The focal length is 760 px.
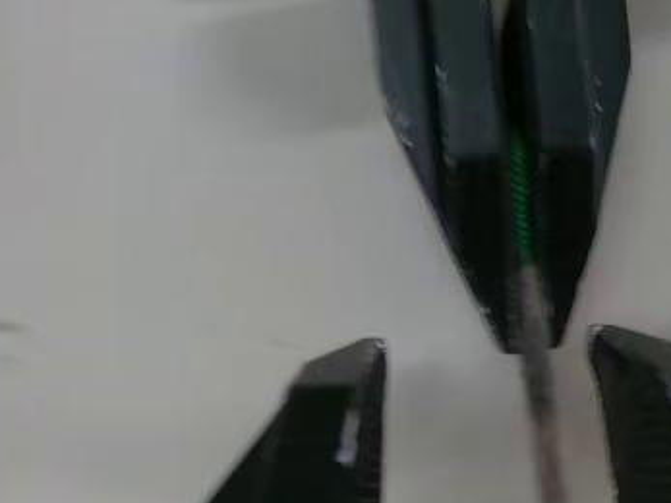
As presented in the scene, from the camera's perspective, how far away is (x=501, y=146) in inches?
3.76

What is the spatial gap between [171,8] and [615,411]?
0.095 m

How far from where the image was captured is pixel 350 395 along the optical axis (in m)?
0.075

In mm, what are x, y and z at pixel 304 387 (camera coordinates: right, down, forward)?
(-3, 14, 77)

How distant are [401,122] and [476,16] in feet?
0.054

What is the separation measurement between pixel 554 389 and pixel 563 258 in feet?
0.060

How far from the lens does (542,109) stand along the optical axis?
0.310ft

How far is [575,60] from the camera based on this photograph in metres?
0.094

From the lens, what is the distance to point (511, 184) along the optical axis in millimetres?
98

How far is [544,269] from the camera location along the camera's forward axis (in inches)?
3.91

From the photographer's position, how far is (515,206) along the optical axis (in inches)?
3.88

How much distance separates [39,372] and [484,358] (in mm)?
69

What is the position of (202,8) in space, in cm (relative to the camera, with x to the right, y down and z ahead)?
(-2.1, -3.9, 12.9)

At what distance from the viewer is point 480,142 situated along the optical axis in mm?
94

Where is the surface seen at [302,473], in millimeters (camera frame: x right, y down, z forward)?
(-3, 20, 67)

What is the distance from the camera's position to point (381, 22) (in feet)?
0.325
